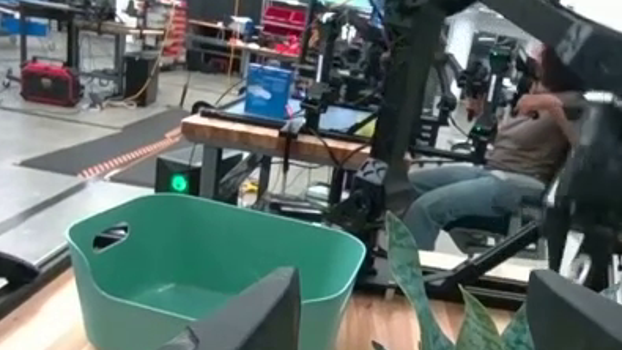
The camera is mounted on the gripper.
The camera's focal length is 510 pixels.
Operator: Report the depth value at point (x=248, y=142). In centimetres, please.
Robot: approx. 177.3 cm
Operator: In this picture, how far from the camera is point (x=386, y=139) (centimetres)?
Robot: approx. 71.6 cm
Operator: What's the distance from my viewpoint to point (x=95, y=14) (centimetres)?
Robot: approx. 534.7 cm
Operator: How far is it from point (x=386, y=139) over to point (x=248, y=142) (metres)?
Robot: approx. 1.104 m
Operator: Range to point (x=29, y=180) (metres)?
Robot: approx. 3.486 m
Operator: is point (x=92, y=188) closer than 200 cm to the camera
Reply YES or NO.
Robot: NO
